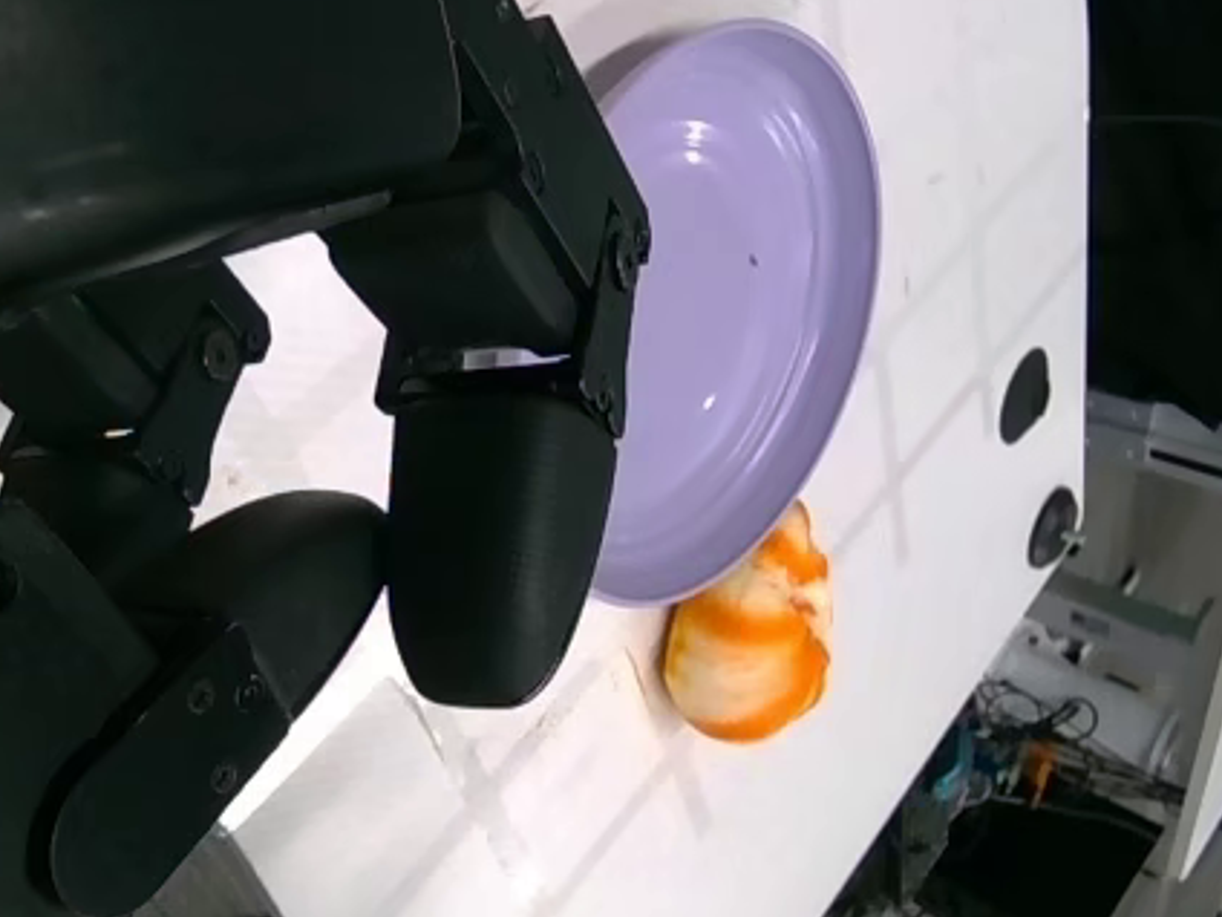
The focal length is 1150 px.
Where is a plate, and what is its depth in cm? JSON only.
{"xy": [770, 249], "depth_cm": 43.4}
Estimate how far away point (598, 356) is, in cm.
13.3
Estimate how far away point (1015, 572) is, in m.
0.755
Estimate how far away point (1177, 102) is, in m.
0.823
